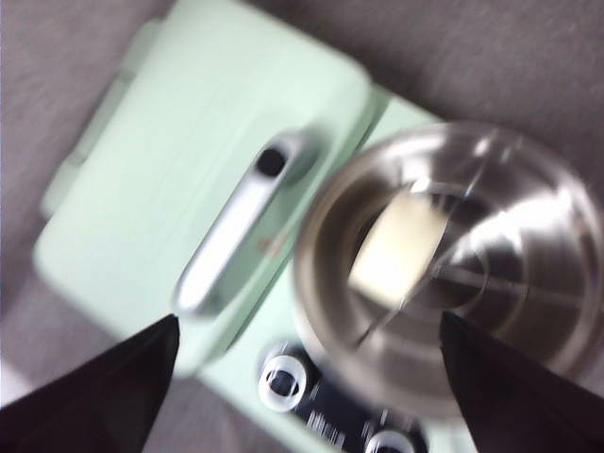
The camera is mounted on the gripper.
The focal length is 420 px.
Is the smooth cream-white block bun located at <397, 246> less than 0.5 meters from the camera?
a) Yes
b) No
a) Yes
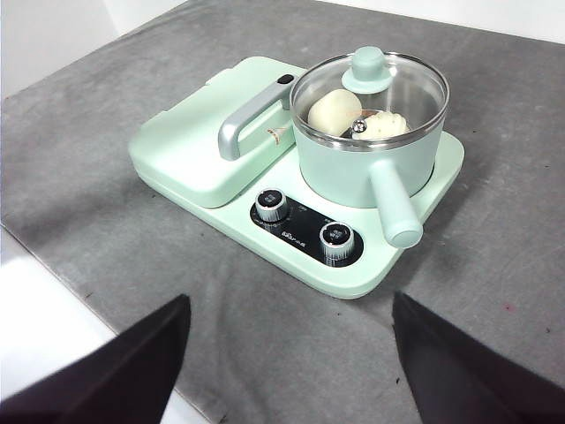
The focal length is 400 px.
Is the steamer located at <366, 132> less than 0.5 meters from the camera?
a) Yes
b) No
a) Yes
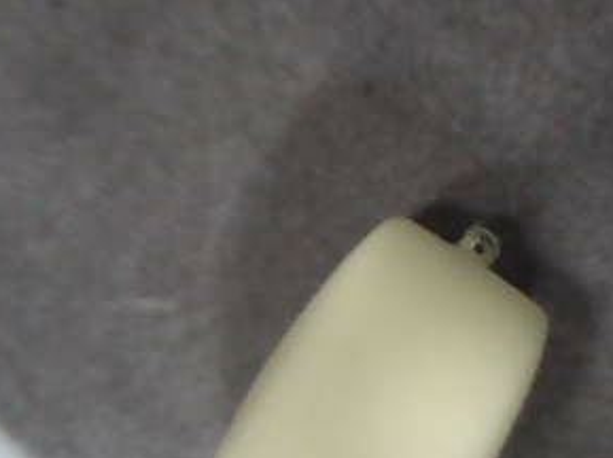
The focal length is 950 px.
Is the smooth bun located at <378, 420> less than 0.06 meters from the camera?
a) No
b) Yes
a) No
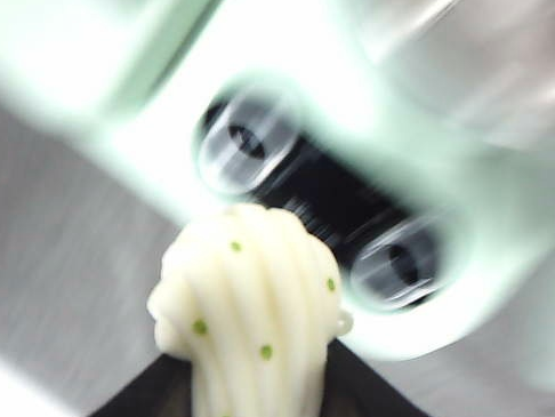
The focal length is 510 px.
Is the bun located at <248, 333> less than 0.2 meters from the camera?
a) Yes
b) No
a) Yes
